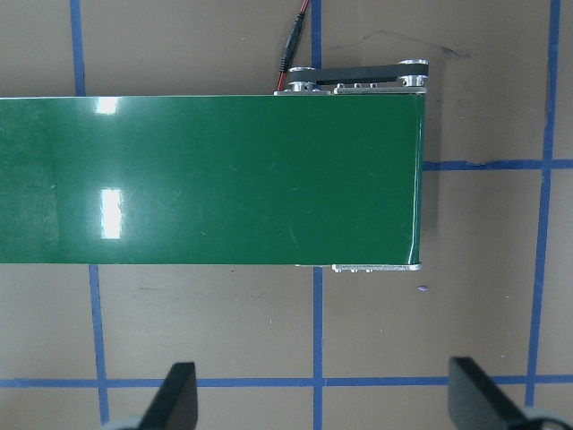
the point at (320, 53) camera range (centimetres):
41.5
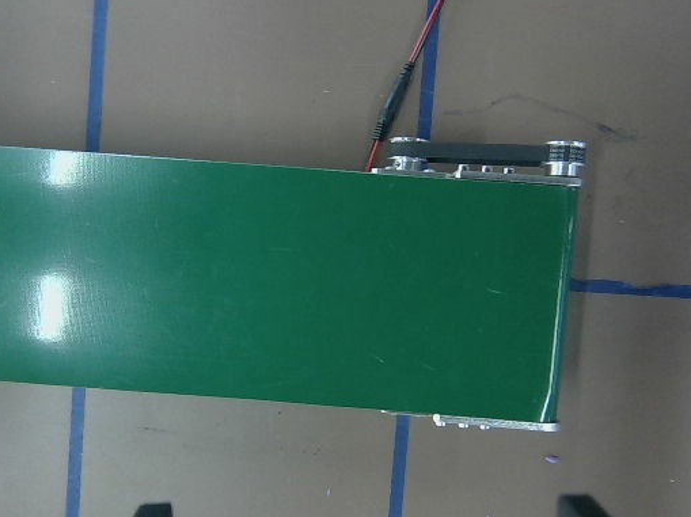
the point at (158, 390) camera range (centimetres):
40.1
